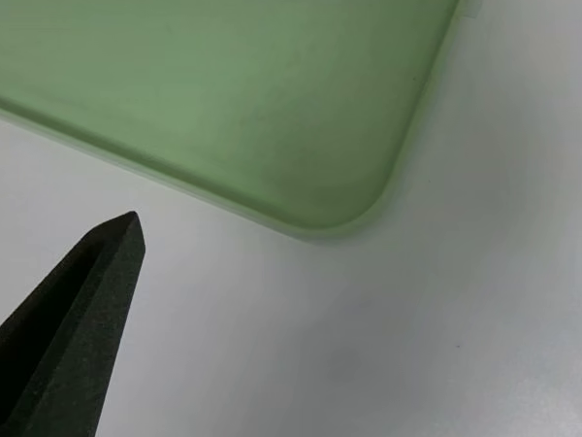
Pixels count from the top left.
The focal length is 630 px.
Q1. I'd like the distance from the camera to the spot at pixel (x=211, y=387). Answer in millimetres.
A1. 282 millimetres

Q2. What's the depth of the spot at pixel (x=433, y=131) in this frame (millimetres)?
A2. 265 millimetres

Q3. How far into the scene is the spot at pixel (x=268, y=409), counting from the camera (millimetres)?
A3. 274 millimetres

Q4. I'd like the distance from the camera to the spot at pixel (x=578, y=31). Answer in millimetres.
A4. 253 millimetres

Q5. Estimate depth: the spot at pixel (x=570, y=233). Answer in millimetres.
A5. 246 millimetres

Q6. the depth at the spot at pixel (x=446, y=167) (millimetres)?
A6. 262 millimetres

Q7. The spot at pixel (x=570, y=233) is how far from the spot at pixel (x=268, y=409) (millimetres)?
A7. 148 millimetres

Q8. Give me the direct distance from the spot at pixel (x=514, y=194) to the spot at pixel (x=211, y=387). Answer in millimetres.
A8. 156 millimetres

